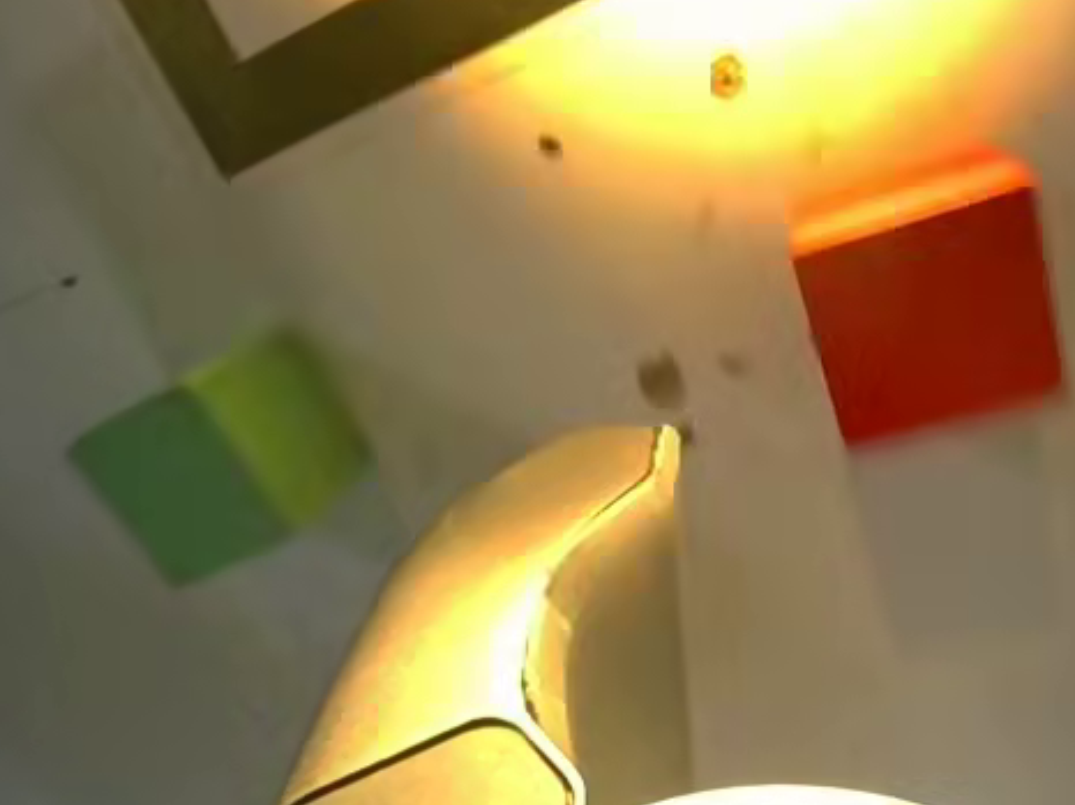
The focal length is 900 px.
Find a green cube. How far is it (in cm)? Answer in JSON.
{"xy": [229, 460], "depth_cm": 19.0}
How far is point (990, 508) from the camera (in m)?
0.207
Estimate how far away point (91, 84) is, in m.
0.190
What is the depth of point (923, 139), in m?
0.173
